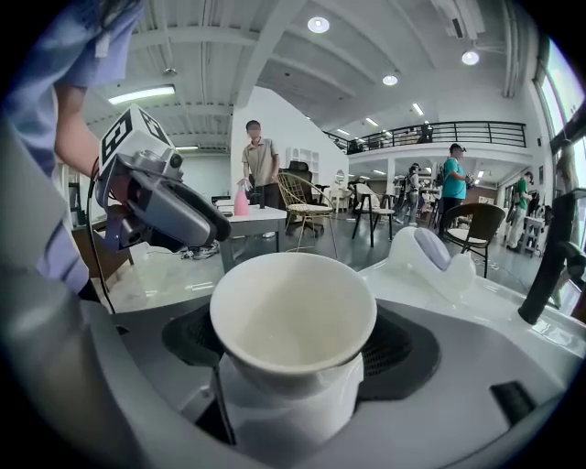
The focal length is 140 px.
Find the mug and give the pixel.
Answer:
(293, 317)

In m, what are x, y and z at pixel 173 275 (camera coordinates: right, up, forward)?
(-1.575, -0.573, 1.402)

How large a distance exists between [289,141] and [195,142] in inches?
133.68

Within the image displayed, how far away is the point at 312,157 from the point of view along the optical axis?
153.36 inches

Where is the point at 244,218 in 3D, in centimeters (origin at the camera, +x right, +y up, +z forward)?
(-28.4, 6.8, 73.2)

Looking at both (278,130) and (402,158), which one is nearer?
(278,130)

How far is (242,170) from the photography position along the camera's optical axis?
253.9 cm

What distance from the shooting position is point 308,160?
3.841 meters

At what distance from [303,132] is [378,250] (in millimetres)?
3804

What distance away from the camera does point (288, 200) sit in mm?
1302

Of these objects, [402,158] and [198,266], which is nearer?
[198,266]

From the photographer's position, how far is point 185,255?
1.872m

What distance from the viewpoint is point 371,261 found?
1264 millimetres

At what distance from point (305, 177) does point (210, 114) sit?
2.590 meters

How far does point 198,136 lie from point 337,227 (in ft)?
16.355

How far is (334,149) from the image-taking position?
4.349 m

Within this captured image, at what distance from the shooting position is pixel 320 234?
6.943 feet

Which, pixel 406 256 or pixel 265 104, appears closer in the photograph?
pixel 406 256
